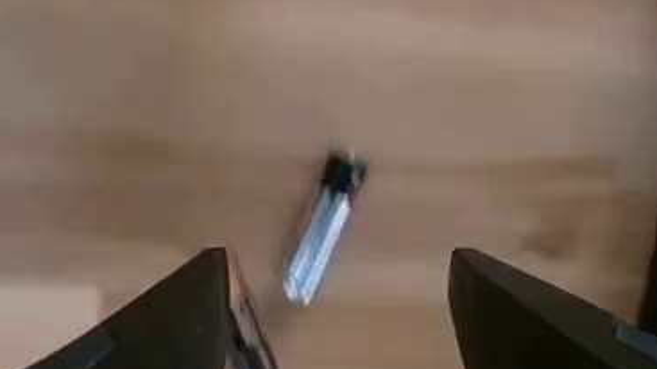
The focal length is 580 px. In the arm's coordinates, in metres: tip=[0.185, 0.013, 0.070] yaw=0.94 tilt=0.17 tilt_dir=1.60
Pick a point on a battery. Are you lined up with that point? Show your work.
Battery: at (319, 233)
Spot straight below the gripper: (292, 162)
Gap right in the image ≈ 0.010 m
Gap up in the image ≈ -0.025 m
Image right, in the arm's axes = (cos(yaw), sin(yaw)) = (cos(0.94), sin(0.94)) = (0.590, 0.808)
Image up, in the arm's axes = (-sin(yaw), cos(yaw)) = (-0.808, 0.590)
Move = gap right * image right + gap up * image up = 0.010 * (0.590, 0.808) + (-0.025) * (-0.808, 0.590) = (0.026, -0.007) m
New position = tip + move = (0.185, 0.013) + (0.026, -0.007) = (0.211, 0.006) m
Length of the move = sqrt(0.026^2 + (-0.007)^2) = 0.027 m
Lined up (within 0.02 m)? 0.027 >= 0.02, so no
